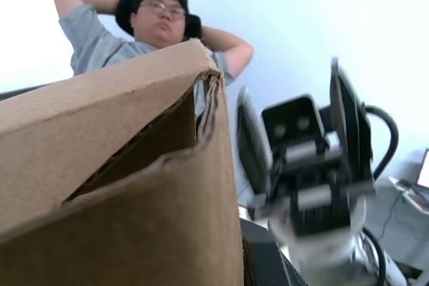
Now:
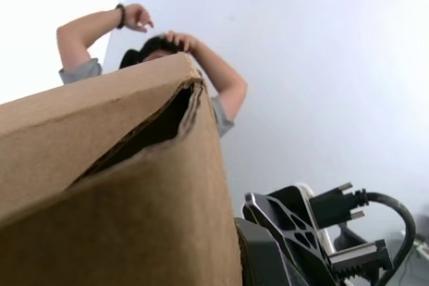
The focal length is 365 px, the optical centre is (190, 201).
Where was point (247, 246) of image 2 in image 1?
on the gripper
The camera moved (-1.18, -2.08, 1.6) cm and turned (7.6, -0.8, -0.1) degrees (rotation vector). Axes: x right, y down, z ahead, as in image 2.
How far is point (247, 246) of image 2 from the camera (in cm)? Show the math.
Match in image 1: it moves with the camera, so can't triangulate
Estimated depth ≈ 7.6 cm
